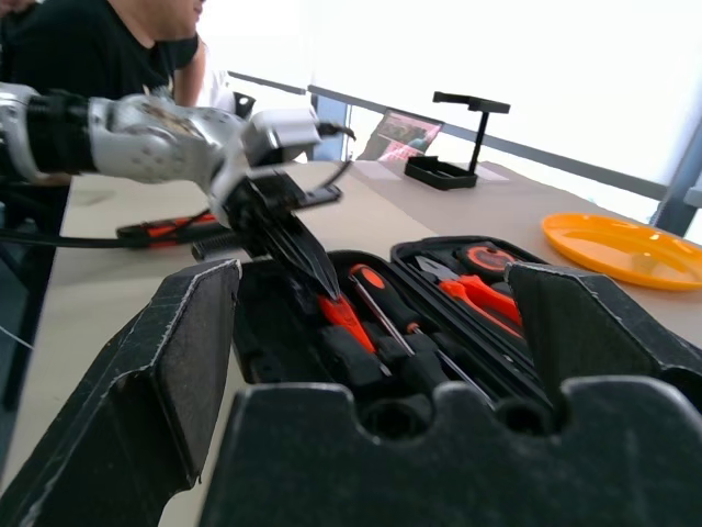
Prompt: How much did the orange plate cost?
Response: Can't tell from the photo.

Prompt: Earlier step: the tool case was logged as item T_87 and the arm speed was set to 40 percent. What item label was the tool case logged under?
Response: T_87

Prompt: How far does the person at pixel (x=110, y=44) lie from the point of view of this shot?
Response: The camera is 0.823 m from the person at pixel (x=110, y=44).

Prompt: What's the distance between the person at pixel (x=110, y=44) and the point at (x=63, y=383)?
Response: That's roughly 0.805 m.

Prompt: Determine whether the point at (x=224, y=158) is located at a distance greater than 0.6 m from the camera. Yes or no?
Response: no

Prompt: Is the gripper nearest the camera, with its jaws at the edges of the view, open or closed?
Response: It is open.

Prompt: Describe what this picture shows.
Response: A robot arm reaches into a black case of tools on a table, seen from between the dark jaws of another gripper, with an orange plate to the right and a person in a black shirt in the background.

